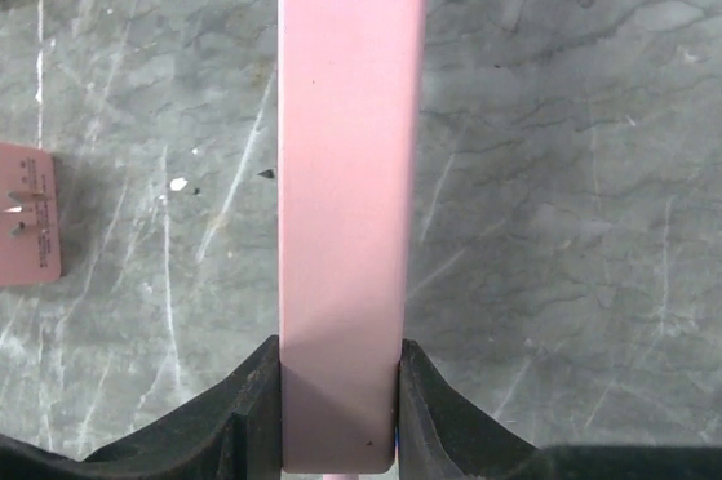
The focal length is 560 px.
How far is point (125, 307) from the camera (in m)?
0.24
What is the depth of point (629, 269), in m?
0.16
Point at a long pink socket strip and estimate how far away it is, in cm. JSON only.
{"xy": [351, 16], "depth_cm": 10.1}
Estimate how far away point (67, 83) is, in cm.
24.9
